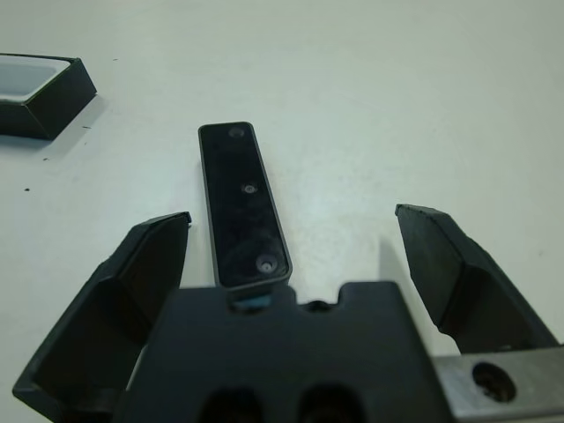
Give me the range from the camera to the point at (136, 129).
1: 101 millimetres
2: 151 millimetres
2: 151 millimetres
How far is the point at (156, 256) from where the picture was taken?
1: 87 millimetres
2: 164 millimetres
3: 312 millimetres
1: 87 millimetres
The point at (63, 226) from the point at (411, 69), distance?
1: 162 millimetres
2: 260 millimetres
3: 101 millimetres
2: 260 millimetres
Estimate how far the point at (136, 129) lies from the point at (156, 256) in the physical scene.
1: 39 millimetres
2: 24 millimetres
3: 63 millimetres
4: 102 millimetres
4: 102 millimetres
